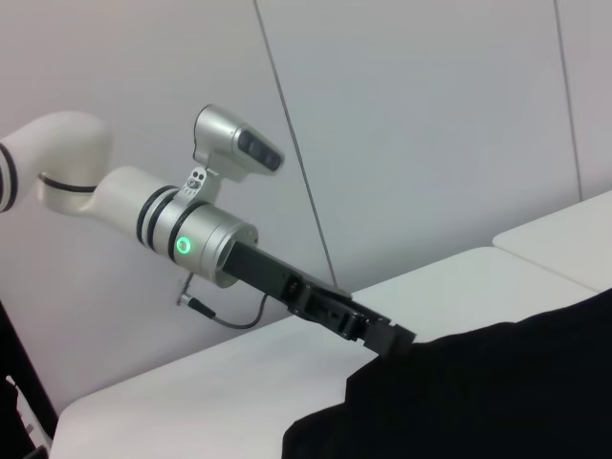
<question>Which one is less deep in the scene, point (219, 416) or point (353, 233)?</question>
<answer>point (219, 416)</answer>
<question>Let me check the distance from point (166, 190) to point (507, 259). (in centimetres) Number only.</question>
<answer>44.3</answer>
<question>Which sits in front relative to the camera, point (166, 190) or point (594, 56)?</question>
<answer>point (166, 190)</answer>
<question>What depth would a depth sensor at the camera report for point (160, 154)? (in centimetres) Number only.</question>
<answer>73.8</answer>
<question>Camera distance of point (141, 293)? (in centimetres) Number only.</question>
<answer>77.2</answer>
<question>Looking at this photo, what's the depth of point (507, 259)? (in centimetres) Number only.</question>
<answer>73.6</answer>
